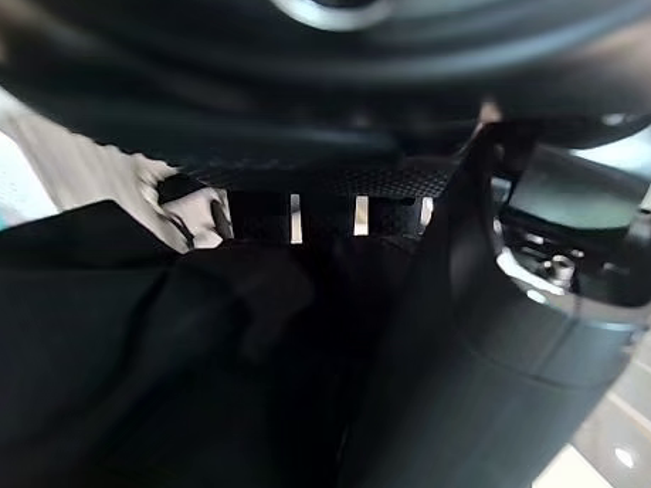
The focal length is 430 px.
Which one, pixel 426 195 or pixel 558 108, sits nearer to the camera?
pixel 558 108

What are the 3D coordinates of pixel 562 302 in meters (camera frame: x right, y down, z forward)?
(0.033, 0.008, 0.057)

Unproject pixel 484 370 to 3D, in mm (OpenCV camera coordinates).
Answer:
(26, 21, 66)

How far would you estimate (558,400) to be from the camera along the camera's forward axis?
64 millimetres

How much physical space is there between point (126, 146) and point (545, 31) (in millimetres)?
61

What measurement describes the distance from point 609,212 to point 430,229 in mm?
28

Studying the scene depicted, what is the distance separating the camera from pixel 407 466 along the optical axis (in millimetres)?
77

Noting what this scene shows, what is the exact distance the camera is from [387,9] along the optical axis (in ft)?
0.161

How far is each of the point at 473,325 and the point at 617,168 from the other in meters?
0.032

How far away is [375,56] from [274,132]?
0.76 inches

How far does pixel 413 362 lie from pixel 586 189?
0.041 meters

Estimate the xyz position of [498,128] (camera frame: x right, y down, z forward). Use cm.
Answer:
(2.7, -1.8, 6.7)

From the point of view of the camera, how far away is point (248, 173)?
0.305 ft

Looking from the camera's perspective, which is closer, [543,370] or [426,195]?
[543,370]

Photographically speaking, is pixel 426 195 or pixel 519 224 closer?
pixel 519 224

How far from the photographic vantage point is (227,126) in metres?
0.065

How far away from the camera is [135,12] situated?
5.2 centimetres

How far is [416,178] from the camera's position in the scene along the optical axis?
8.9 centimetres

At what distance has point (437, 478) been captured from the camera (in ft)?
0.246

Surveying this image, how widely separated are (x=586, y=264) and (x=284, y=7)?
0.056 m

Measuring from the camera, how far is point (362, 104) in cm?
5.8
